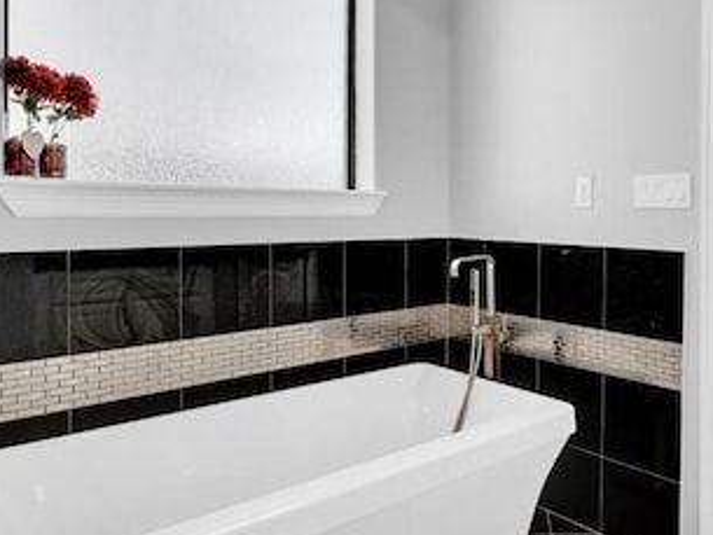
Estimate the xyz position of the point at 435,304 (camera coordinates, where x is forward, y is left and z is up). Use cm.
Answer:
(282, -34, -15)

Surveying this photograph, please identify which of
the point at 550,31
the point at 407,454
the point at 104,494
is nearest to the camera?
the point at 407,454

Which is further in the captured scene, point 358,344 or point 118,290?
point 358,344

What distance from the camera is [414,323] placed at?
276 centimetres

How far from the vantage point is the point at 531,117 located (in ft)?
7.99

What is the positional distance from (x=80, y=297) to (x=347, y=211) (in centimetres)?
89

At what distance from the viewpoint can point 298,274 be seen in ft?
8.00

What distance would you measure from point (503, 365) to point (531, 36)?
1266mm

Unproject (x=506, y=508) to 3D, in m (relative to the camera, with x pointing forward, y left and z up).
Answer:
(1.83, -0.40, -0.62)

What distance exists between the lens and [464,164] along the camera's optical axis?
2745 millimetres

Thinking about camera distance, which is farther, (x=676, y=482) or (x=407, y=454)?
(x=676, y=482)

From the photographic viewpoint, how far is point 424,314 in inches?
110

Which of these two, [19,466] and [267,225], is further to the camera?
[267,225]

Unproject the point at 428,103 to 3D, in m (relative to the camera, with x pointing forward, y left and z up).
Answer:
(2.73, -0.30, 0.67)

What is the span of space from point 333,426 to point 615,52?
5.11 ft

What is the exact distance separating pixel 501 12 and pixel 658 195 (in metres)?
0.99

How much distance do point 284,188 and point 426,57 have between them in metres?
0.85

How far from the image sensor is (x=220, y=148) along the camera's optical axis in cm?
239

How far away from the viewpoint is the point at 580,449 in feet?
7.84

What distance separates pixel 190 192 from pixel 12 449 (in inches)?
30.4

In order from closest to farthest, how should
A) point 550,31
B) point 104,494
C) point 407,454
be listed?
point 407,454
point 104,494
point 550,31

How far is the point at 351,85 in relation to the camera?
266cm

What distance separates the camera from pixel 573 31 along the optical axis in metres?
2.24
